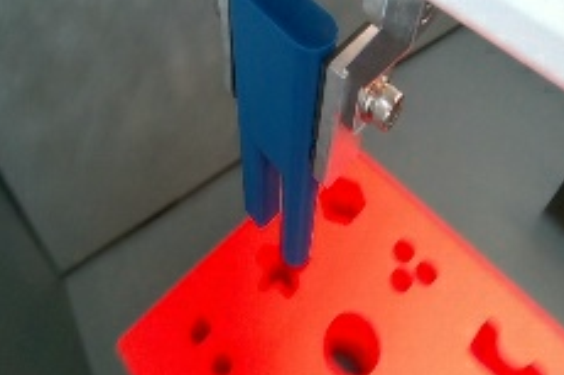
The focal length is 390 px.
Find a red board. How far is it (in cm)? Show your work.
Pixel: (398, 366)
Opposite edges: (131, 330), (562, 330)
Apparent size = 562 - 131 = 431 px
Real size ~ 29.7 cm
Distance from the camera = focal length * real size / apparent size = 390 * 29.7 / 431 = 26.9 cm
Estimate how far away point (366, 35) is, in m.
0.11
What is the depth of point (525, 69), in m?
0.49
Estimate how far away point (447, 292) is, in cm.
27.7
